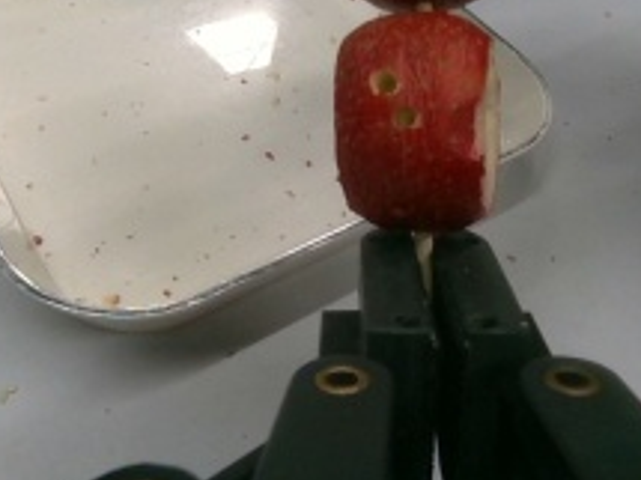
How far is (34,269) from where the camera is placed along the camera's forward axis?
0.462 feet

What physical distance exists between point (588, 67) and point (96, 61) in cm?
16.5

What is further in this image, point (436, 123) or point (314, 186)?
point (314, 186)

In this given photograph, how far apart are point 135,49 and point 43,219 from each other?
0.067 metres

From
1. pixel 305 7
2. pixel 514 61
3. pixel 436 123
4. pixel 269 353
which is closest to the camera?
pixel 436 123

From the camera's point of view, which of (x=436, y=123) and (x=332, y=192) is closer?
(x=436, y=123)

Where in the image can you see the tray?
(1,204)

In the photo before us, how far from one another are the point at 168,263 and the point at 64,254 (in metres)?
0.023

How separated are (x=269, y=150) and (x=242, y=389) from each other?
0.068 m

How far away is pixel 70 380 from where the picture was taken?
133 mm

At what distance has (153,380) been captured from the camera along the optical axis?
0.444ft

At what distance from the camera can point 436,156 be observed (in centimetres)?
7.3

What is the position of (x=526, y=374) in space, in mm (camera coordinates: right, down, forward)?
(21, 14, 66)

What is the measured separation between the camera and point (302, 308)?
0.150m

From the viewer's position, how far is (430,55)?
73 millimetres

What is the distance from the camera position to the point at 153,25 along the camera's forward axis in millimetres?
203

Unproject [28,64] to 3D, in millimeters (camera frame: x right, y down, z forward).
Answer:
(-82, -49, 185)

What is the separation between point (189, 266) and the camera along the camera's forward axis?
0.493 feet
